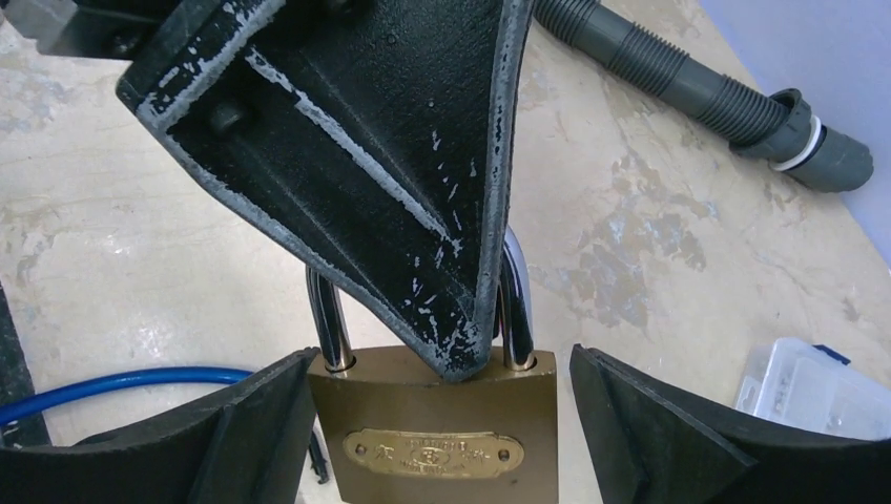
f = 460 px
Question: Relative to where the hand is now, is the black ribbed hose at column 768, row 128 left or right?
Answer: right

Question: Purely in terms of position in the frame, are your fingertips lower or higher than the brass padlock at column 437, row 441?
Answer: higher

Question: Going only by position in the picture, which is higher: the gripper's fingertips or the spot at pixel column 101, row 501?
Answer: the gripper's fingertips

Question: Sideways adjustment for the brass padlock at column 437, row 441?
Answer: 0.2 cm left

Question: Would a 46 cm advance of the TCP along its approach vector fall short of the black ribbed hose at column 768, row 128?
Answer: no

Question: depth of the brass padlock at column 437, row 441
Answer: 12.0 cm

